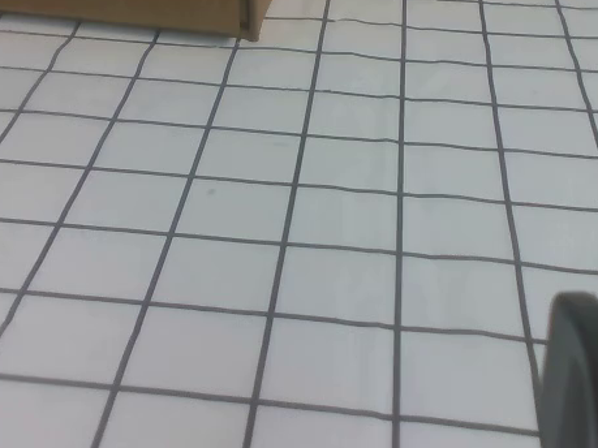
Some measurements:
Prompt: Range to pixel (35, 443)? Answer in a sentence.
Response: From the viewpoint of this photo, pixel (35, 443) is 25.8 cm away.

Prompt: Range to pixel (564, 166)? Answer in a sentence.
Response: Pixel (564, 166) lies at roughly 37.2 cm from the camera.

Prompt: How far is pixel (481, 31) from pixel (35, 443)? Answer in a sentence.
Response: As the crow flies, pixel (481, 31) to pixel (35, 443) is 34.3 cm.

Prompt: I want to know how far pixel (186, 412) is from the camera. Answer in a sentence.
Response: Pixel (186, 412) lies at roughly 26.6 cm from the camera.

